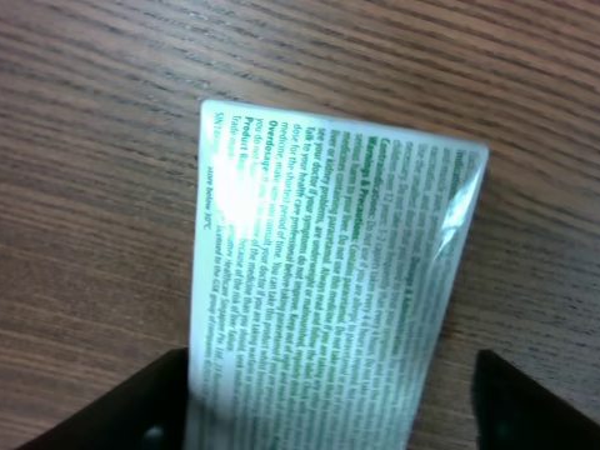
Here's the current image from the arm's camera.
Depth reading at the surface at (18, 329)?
12.1 centimeters

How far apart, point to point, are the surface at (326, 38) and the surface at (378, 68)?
1.4 centimeters

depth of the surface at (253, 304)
8.0 centimeters

